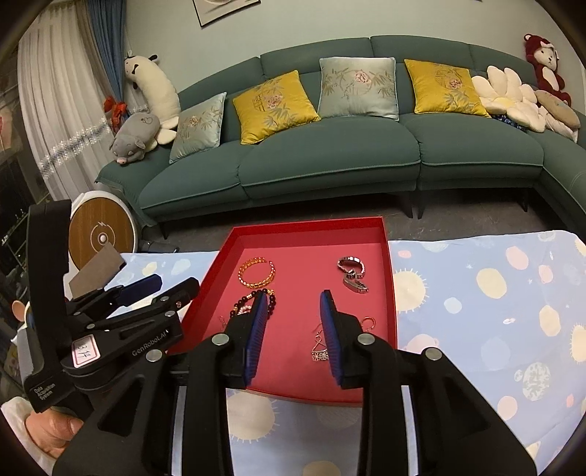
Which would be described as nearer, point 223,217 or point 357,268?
point 357,268

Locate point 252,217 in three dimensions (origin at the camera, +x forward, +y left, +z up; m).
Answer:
(1.246, 0.224, 0.117)

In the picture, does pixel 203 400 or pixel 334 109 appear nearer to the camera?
pixel 203 400

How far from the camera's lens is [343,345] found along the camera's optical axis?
0.256 ft

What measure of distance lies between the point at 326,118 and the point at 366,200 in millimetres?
466

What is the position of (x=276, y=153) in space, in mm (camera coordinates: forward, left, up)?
(847, 66, 334)

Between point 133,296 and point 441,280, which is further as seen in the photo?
point 441,280

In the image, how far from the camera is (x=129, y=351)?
83 millimetres

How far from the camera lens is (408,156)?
0.683 metres

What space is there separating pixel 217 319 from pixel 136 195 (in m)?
1.195

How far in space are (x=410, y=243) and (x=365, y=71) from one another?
102.2 cm

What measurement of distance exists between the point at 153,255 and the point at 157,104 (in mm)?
1549

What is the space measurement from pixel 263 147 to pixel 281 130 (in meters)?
0.201

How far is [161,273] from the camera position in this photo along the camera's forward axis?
16.07 inches

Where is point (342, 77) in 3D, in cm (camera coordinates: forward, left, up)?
(91.6, -24.9, 81.5)

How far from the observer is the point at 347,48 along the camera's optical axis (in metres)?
0.968

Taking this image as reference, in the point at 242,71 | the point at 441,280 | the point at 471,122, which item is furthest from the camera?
the point at 242,71

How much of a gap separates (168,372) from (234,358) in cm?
2.6

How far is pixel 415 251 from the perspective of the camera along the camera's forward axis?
11.50 inches

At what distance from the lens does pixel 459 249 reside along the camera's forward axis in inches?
10.60

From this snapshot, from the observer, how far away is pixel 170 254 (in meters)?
0.452

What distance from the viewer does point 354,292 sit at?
274 mm

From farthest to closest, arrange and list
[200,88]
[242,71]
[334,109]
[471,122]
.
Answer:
1. [200,88]
2. [242,71]
3. [334,109]
4. [471,122]
